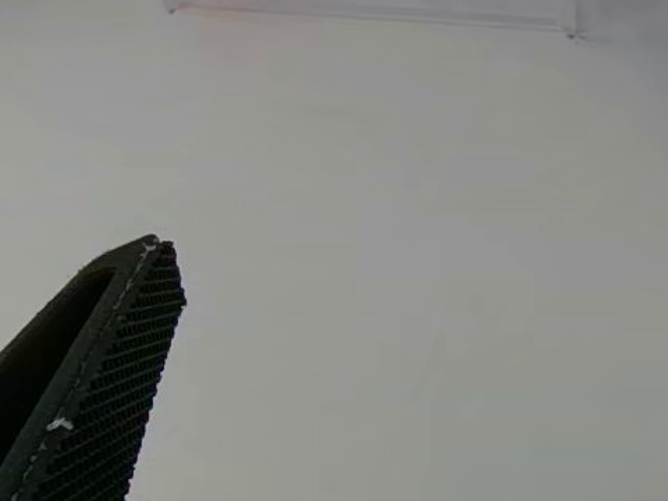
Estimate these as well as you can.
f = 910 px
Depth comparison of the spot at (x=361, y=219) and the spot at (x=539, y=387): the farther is the spot at (x=361, y=219).
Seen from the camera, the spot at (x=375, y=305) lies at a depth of 32.8 cm.
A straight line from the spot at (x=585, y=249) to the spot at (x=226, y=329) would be 14.2 cm long.
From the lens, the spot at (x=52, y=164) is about 40.9 cm away.
